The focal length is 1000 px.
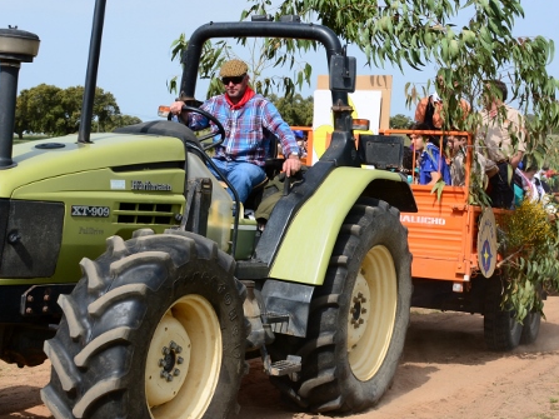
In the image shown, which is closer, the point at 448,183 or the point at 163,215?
the point at 163,215

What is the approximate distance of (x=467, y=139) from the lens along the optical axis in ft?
27.2

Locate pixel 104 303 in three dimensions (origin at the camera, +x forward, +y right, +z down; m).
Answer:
(4.50, -0.79, 0.42)

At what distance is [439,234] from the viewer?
8225 mm

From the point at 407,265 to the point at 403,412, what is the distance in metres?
1.10

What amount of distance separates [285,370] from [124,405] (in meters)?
1.65

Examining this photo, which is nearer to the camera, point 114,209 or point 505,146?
point 114,209

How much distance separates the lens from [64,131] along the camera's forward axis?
31.3 m

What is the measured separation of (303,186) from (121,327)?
2.43m

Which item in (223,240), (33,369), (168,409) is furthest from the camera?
(33,369)

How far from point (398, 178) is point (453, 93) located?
1.44 m

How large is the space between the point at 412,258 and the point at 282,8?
3041 millimetres

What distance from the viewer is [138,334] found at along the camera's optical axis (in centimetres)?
452

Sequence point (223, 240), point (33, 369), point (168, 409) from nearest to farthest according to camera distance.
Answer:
point (168, 409) → point (223, 240) → point (33, 369)

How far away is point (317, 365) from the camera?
20.2 ft

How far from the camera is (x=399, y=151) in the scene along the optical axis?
7302mm

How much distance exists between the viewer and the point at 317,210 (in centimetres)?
639

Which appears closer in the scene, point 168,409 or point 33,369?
point 168,409

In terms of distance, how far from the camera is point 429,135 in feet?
28.6

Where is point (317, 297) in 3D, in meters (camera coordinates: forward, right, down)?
(6.24, 0.23, 0.54)

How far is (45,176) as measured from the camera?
501 cm

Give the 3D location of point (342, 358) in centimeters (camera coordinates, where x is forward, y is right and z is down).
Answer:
(625, 39, 92)

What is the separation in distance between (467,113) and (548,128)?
31.6 inches
